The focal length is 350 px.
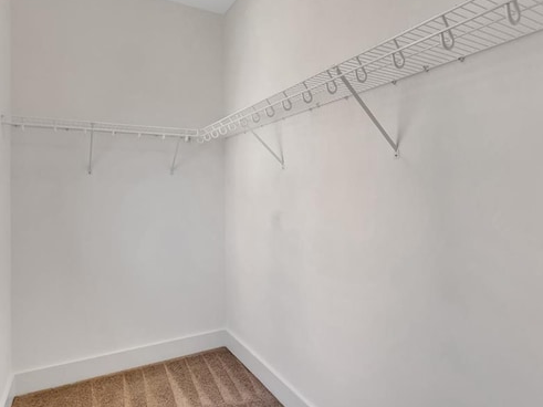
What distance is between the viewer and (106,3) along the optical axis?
8.47 feet

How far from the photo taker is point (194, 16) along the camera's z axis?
2865mm

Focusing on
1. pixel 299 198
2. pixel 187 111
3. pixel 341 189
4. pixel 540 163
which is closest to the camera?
pixel 540 163

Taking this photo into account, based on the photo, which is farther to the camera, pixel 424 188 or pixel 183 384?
pixel 183 384

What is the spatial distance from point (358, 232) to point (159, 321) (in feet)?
6.25

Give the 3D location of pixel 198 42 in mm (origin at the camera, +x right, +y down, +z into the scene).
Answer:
(-587, -1304, 2886)

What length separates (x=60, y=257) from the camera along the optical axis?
8.09ft

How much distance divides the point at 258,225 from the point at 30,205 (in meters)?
1.48

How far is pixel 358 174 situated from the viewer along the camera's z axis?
5.11 ft

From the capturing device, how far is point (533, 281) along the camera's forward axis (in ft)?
3.13

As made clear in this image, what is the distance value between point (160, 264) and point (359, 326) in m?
1.73

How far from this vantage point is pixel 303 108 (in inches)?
76.1

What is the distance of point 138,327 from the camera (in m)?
2.71

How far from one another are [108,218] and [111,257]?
11.0 inches

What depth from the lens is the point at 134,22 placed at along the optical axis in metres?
2.66

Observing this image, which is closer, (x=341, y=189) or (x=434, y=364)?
(x=434, y=364)

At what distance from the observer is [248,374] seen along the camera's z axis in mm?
2525

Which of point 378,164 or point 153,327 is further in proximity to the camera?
point 153,327

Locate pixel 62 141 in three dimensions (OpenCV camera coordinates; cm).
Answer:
(-142, -43, 247)

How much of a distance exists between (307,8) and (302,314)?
1.68 meters

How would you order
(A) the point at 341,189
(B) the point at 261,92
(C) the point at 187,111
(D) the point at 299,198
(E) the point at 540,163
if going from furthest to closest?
(C) the point at 187,111
(B) the point at 261,92
(D) the point at 299,198
(A) the point at 341,189
(E) the point at 540,163

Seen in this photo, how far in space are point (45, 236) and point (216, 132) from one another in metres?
1.34

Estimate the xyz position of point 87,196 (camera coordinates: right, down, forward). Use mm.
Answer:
(-1282, -51, 2543)
